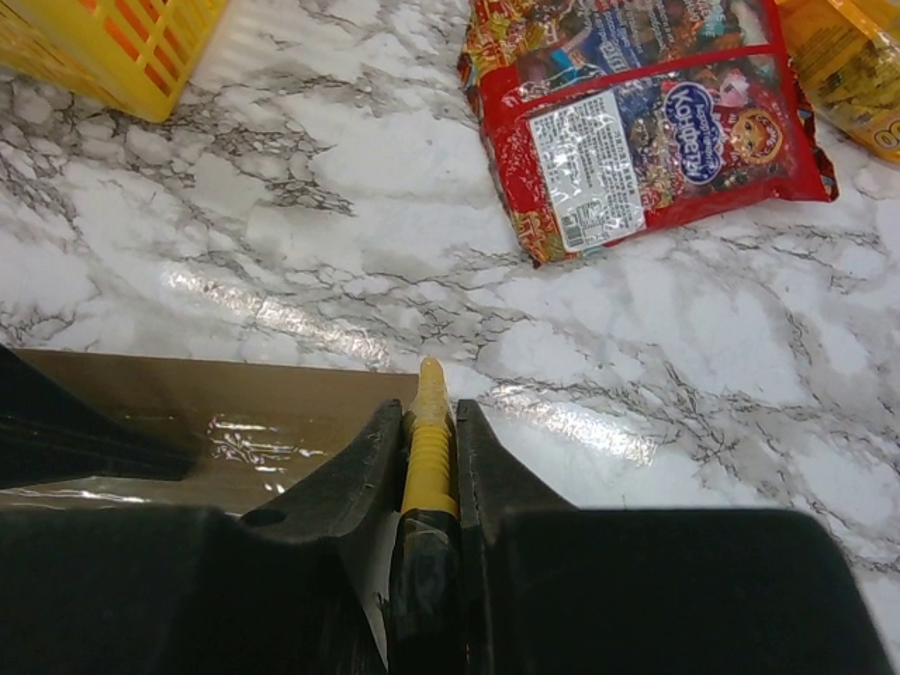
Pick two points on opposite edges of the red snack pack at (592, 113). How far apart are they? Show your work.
True size ≈ 22.9 cm
Endpoints: (482, 138), (794, 69)
Apparent size = √((794 − 482)² + (138 − 69)²) = 320 px
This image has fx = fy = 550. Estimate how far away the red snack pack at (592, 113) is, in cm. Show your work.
Distance = focal length × true size / apparent size = 550 × 22.9 / 320 = 39.4 cm
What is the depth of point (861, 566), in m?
0.39
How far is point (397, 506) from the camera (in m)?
0.11
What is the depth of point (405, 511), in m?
0.09
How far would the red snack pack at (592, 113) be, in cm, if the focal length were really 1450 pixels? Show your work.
Distance = focal length × true size / apparent size = 1450 × 22.9 / 320 = 103.8 cm
